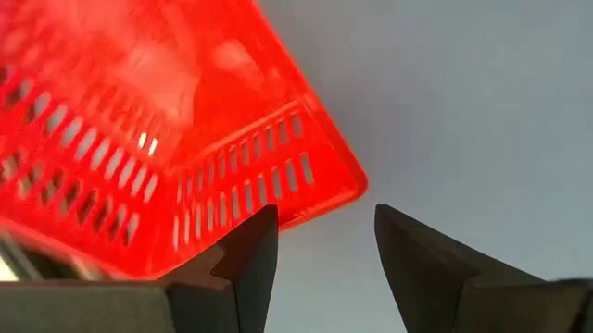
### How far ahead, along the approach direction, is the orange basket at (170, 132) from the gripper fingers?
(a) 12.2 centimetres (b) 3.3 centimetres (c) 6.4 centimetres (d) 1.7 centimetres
(c)

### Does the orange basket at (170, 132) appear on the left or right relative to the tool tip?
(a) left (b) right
(a)

